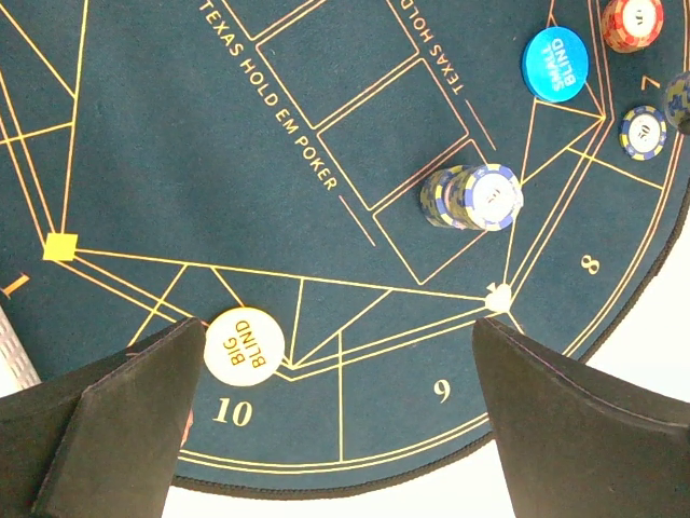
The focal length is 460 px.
(1) Of the surface at (429,334) and the surface at (111,309), which sits deeper in the scene?
Solution: The surface at (429,334)
(2) Camera-to-surface at (18,414) range? Round it.
Solution: 0.07 meters
(3) distance from the surface at (603,67) to the surface at (111,309)? Round it.
Solution: 0.38 meters
(4) From where this photo was taken, how far away is the surface at (87,303)? Round it.
Solution: 0.27 meters
(5) I'd like to know how much farther the surface at (603,67) is than the surface at (352,32) from where the camera is. Round it.
Solution: 0.04 meters
